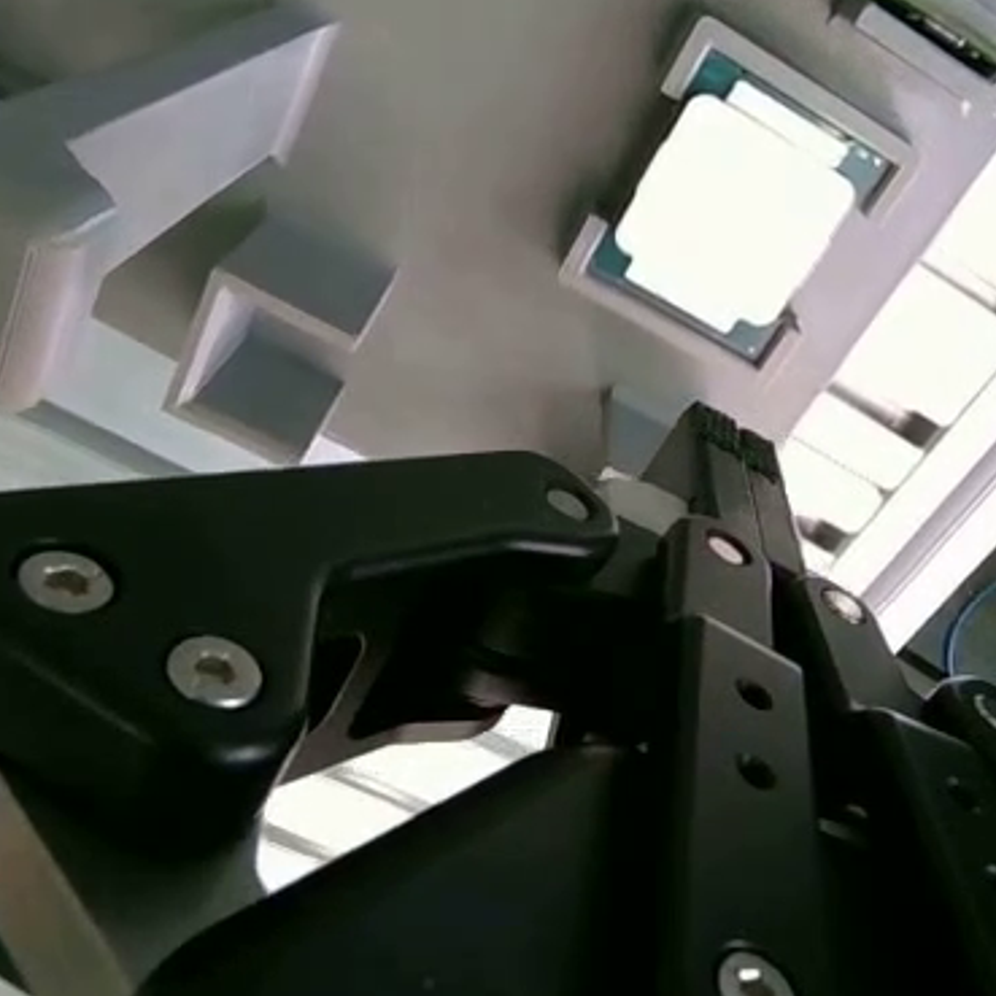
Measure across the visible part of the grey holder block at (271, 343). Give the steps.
Physical size ≈ 5.2 cm
Edges: (228, 437), (320, 239)
Size in the image = sqrt((320 - 228)^2 + (437 - 239)^2) = 218 px
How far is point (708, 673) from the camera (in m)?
0.095
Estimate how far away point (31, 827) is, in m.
0.072
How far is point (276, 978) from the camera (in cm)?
6.0
